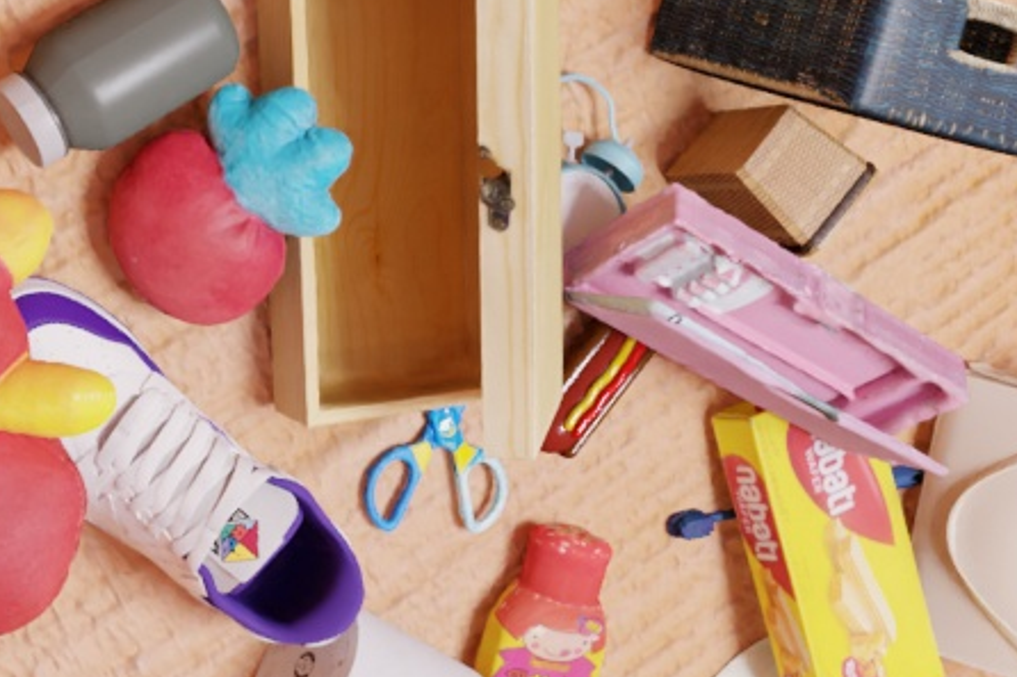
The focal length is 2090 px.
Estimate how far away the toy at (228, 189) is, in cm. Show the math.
Opposite edges: (127, 285), (317, 103)
Physical size ≈ 12.5 cm
Size in pixels = √((317 - 127)² + (285 - 103)²) = 263 px
Depth = focal length × physical size / size in pixels = 2090 × 12.5 / 263 = 99.3 cm
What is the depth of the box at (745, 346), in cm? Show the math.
Opposite edges: (563, 258), (942, 469)
Physical size ≈ 23.0 cm
Size in pixels = √((942 - 563)² + (469 - 258)²) = 434 px
Depth = focal length × physical size / size in pixels = 2090 × 23.0 / 434 = 110.8 cm
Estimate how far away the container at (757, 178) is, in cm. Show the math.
Opposite edges: (706, 122), (838, 222)
Physical size ≈ 9.0 cm
Size in pixels = √((838 - 706)² + (222 - 122)²) = 166 px
Depth = focal length × physical size / size in pixels = 2090 × 9.0 / 166 = 113.3 cm
